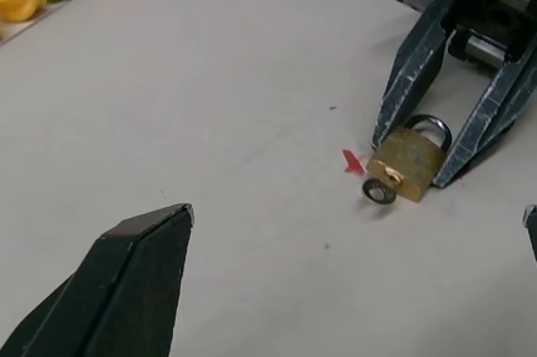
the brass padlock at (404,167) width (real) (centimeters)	2.2
